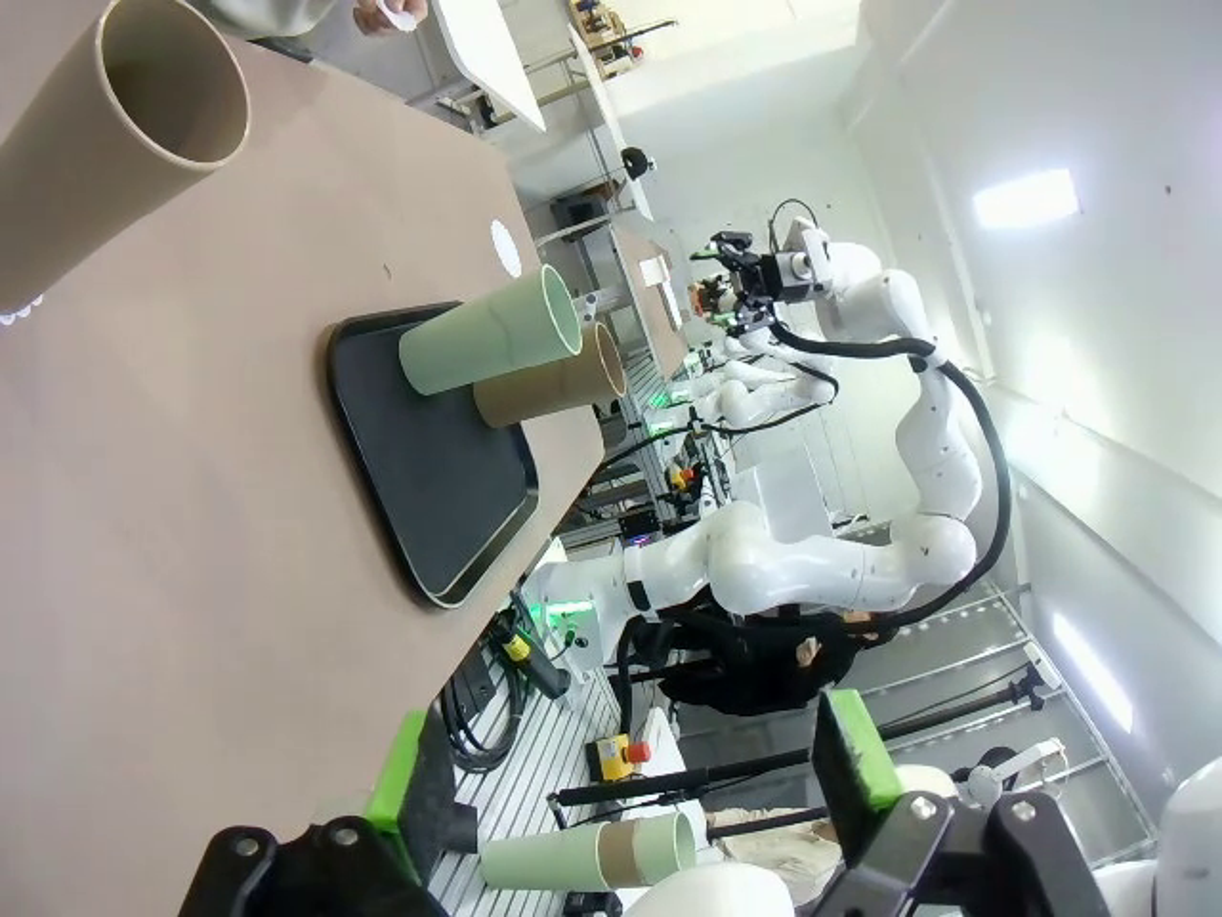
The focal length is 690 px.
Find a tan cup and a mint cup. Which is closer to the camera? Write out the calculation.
Tan cup: at (592, 377), depth ≈ 71.6 cm
Mint cup: at (520, 325), depth ≈ 58.2 cm
Compare the depths: 58.2 < 71.6
Closer: mint cup
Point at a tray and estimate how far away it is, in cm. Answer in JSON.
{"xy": [451, 482], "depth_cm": 66.4}
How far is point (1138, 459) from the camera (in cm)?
218.8
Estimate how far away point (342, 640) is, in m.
0.447
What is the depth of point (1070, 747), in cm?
270.0
